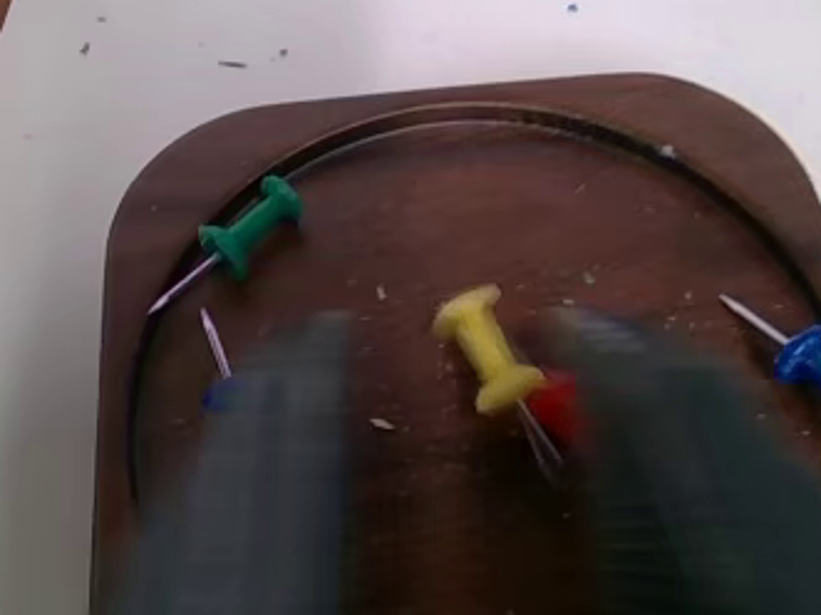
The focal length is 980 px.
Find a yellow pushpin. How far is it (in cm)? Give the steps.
Location: (467, 323)
Edges: (458, 295), (515, 405)
Size in the image = √((515 - 458)² + (405 - 295)²) = 124 px
Physical size ≈ 1.5 cm
Distance = focal length × physical size / size in the image = 980 × 1.5 / 124 = 11.9 cm
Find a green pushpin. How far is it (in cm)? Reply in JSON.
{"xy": [229, 244], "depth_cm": 11.7}
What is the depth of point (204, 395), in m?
0.112
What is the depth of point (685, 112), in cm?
13.0
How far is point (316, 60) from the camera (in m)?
0.151
